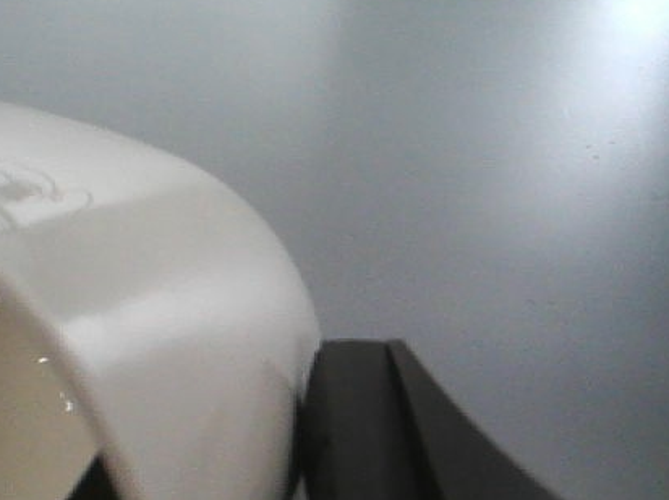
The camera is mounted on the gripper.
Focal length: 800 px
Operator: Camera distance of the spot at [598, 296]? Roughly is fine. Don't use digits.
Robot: One hundred thirty-four centimetres.
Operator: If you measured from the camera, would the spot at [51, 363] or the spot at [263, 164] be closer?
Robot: The spot at [51, 363].
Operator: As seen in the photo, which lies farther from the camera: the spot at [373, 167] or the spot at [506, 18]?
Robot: The spot at [506, 18].
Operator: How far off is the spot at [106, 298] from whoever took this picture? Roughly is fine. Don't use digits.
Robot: Eight centimetres.
